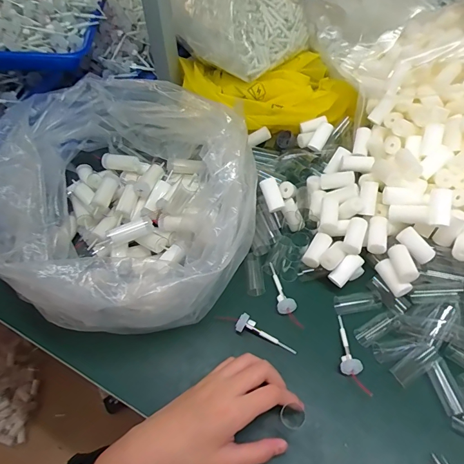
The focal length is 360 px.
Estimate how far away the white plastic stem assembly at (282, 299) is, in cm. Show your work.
Edge pixels: (270, 262), (302, 328)
Real span ≈ 8.6 cm
Span in pixels = √((302 − 270)² + (328 − 262)²) = 73 px
Distance from the camera = focal length × real span ÷ span in pixels = 360 × 8.6 ÷ 73 = 42.4 cm
